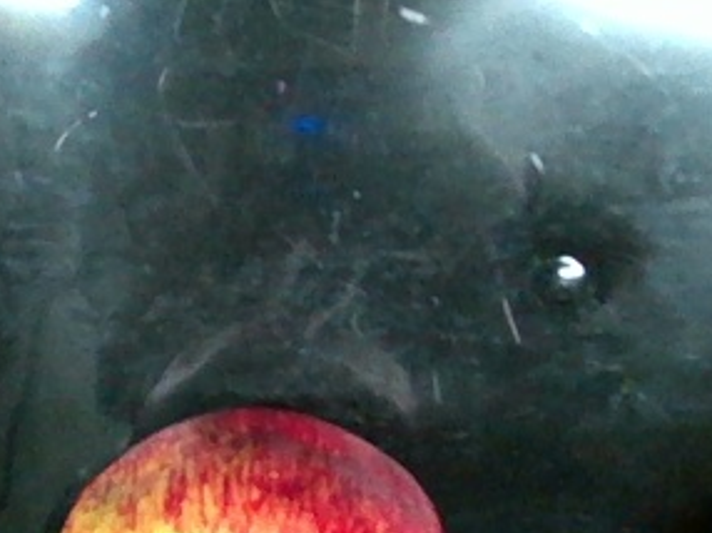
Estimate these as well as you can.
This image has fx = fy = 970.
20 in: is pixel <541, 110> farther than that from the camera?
no
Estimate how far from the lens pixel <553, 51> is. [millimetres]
173
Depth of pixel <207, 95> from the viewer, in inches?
6.9
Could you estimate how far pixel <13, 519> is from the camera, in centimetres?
18.8
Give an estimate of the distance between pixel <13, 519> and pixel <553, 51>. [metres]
0.137
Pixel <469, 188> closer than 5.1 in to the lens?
no
